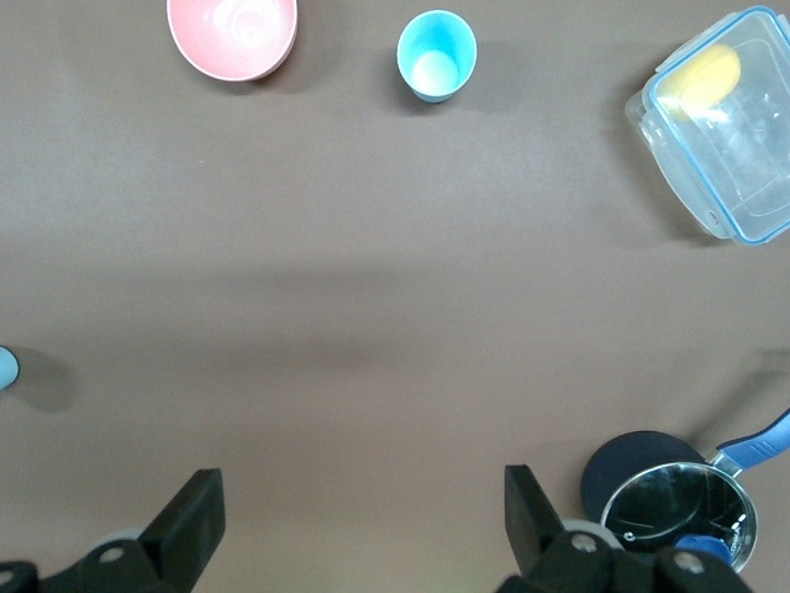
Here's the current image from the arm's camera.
Prompt: Let's figure out how wide the bright cup near (437,46) is. Report lengths in mm. Leave out the unit.
Response: 82

Prompt: What's the distance to the bright cup near (437,46) from the camera position? Report lengths in mm. Leave out the unit.
Response: 517

